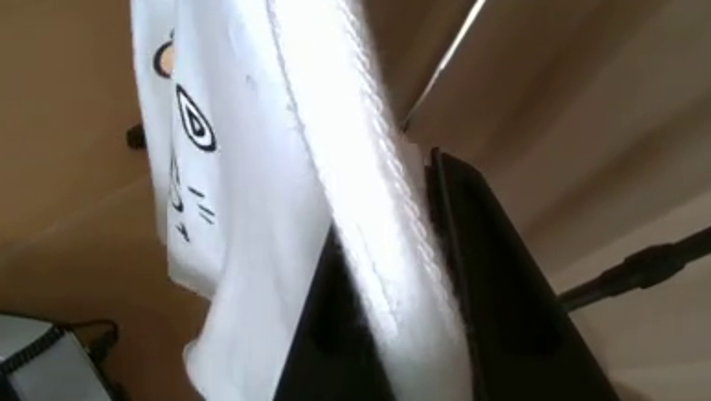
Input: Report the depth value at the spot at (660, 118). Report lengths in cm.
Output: around 79.9 centimeters
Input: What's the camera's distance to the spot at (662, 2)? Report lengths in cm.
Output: around 65.3 centimeters
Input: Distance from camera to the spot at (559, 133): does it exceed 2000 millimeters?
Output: no
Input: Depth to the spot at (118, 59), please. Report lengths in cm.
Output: around 142.1 centimeters
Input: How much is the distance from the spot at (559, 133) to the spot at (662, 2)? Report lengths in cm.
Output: around 28.1 centimeters
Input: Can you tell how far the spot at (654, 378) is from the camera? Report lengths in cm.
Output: around 104.6 centimeters
